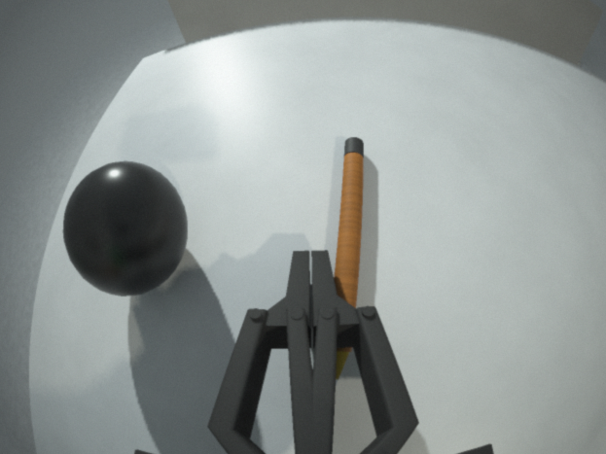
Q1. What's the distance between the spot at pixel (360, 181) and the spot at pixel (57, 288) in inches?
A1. 10.0 in

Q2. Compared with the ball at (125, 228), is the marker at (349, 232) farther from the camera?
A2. Yep.

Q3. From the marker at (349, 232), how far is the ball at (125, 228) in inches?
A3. Just about 4.1 in.

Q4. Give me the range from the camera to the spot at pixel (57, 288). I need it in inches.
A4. Depth: 5.8 in.

